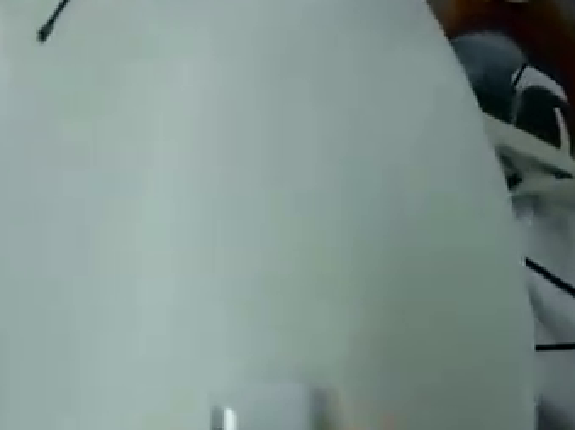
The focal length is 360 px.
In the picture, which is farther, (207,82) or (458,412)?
(207,82)

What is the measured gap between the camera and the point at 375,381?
0.139 m

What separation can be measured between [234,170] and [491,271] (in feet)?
0.477

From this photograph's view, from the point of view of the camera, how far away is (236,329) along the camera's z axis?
0.148m

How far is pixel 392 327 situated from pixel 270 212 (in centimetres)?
8.0

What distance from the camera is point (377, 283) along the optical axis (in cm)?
16.0

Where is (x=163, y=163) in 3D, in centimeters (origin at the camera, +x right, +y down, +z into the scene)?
(-6.7, -3.0, 18.8)

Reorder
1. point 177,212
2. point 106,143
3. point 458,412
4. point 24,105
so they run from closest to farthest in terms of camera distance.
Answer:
point 458,412, point 177,212, point 106,143, point 24,105

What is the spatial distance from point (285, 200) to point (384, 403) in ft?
0.350

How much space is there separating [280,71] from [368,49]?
7.3 cm

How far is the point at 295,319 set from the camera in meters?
0.151

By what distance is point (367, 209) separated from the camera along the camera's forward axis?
0.178 meters

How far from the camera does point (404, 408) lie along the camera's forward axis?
13.4 cm

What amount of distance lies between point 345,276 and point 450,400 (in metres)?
0.077

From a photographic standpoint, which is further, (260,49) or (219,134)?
(260,49)

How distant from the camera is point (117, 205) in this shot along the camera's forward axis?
17.6 cm

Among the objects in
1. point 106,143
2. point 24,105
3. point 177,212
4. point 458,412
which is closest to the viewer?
point 458,412

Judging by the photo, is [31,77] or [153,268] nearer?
[153,268]

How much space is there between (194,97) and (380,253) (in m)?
0.146

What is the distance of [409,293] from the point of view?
6.24 inches

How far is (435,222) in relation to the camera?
0.580 feet

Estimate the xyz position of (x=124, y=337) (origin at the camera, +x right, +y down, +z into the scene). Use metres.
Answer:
(-0.074, 0.054, 0.144)

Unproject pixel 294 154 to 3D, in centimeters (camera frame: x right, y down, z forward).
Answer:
(0.4, -3.3, 19.2)
